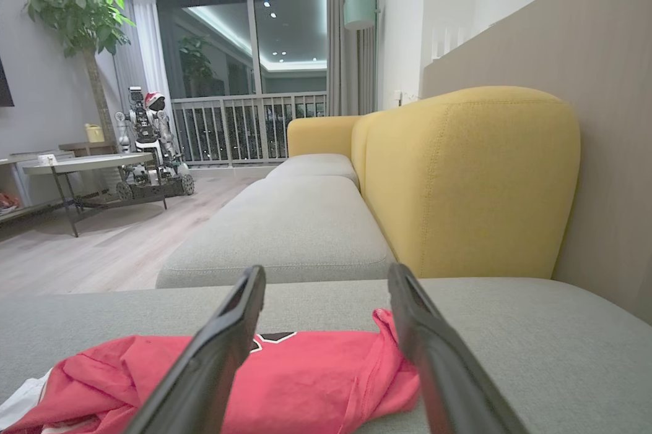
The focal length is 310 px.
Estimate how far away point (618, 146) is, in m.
0.497
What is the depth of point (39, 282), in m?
1.389
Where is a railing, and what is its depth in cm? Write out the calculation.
Position in the image: (231, 127)
Edges: (249, 95), (252, 162)
Apparent size = √((252 − 249)² + (162 − 95)²) = 67 px
Real size ≈ 82.7 cm
Distance = focal length × real size ÷ apparent size = 310 × 82.7 ÷ 67 = 382.6 cm
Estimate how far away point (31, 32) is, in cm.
241.1
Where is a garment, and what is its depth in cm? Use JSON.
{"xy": [322, 381], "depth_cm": 26.0}
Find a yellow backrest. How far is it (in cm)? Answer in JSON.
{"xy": [473, 150], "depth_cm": 54.8}
